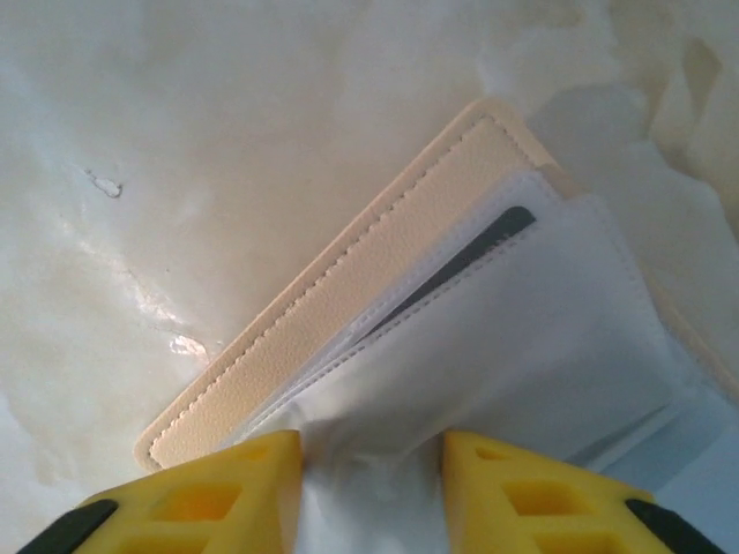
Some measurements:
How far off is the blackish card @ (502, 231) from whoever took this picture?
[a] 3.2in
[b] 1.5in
a
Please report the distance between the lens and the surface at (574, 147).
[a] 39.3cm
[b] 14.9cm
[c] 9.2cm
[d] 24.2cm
c
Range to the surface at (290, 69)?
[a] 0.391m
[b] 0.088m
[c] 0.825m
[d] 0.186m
b
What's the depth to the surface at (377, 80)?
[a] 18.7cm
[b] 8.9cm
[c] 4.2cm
b
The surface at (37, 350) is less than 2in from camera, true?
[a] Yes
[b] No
b
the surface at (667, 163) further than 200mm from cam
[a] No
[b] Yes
a
